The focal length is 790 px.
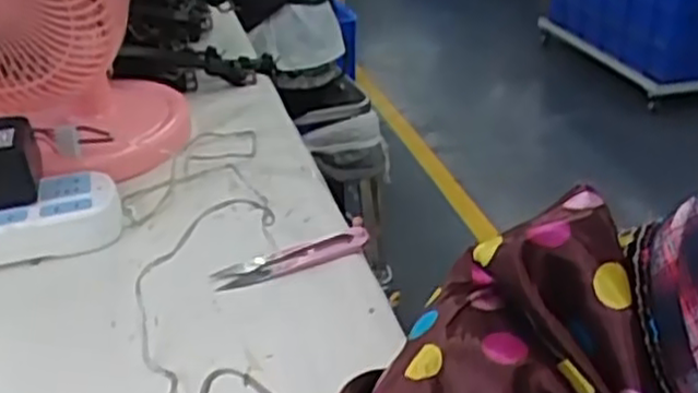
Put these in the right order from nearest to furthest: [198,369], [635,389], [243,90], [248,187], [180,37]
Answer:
[635,389] → [198,369] → [248,187] → [243,90] → [180,37]

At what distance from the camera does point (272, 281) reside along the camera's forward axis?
0.490 meters

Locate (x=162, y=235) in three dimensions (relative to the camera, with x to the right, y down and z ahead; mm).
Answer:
(-130, 27, 546)

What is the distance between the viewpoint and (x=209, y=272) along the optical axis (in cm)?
48.8

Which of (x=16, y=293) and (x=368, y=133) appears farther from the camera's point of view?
(x=368, y=133)

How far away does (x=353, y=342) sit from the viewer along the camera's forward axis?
440 millimetres

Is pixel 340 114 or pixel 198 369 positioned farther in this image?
pixel 340 114

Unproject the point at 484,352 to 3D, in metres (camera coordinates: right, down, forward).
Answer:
(0.052, 0.060, 0.301)

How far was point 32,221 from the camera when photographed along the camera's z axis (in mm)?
521

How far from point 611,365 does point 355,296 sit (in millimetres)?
196

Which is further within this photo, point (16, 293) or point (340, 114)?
point (340, 114)

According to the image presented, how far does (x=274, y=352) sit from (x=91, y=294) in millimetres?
135

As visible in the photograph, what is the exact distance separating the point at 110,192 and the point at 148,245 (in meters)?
0.052

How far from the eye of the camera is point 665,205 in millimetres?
2350

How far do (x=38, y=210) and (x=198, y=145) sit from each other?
0.152 m

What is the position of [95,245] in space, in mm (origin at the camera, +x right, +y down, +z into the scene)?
(-173, 33, 537)

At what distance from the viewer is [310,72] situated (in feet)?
4.518

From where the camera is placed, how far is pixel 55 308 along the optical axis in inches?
18.91

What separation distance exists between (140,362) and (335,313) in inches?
4.42

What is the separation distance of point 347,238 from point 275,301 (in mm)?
69

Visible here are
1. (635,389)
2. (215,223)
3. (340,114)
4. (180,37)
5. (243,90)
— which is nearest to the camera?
(635,389)

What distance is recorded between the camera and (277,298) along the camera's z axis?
477mm

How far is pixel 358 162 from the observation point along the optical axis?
153.0cm
